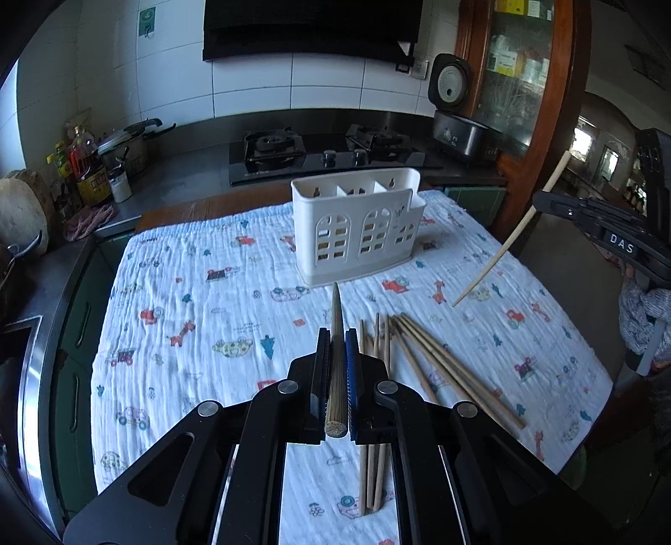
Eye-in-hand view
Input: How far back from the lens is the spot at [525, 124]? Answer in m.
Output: Approximately 0.812 metres
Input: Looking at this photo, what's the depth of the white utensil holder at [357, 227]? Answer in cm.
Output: Approximately 32.5 centimetres
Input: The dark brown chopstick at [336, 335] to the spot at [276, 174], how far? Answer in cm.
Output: Approximately 66.9 centimetres
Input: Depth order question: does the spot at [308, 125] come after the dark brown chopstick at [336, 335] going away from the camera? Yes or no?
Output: Yes
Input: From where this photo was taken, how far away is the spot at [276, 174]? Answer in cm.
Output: Approximately 69.2 centimetres
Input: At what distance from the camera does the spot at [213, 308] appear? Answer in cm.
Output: Approximately 33.2 centimetres
